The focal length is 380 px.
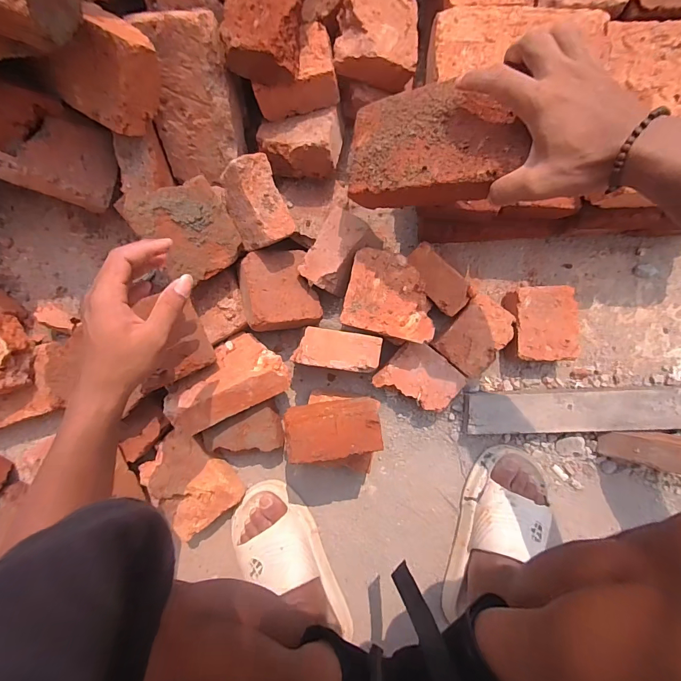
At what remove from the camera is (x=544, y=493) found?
543 mm

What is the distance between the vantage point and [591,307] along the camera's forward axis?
578 millimetres

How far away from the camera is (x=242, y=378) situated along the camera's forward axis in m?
0.489

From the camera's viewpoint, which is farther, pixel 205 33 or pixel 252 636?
pixel 205 33

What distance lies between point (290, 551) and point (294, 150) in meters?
0.529

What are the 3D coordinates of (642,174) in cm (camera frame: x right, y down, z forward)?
(21.7, -11.9, 27.4)

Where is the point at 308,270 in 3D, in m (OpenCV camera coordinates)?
(-0.042, -0.093, 0.510)

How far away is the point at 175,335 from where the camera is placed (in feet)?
1.564

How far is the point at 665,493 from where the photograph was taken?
0.557 meters

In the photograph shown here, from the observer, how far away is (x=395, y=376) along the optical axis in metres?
0.531

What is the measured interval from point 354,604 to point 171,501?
310mm

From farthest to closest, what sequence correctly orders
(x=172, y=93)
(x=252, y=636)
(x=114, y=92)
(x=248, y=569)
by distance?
1. (x=248, y=569)
2. (x=172, y=93)
3. (x=114, y=92)
4. (x=252, y=636)

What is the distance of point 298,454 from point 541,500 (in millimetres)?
364

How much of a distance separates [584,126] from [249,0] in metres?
0.386

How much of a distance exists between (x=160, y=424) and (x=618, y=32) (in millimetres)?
750

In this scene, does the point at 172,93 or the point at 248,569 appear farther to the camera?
the point at 248,569

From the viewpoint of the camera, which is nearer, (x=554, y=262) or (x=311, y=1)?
(x=311, y=1)

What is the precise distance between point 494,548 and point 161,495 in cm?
46.1

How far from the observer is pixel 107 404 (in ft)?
1.073

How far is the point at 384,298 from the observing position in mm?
485

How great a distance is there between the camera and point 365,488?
0.580m

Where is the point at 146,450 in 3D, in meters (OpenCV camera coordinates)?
(-0.284, 0.161, 0.559)

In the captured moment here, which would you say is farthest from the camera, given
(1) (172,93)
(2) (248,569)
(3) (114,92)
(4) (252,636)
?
(2) (248,569)
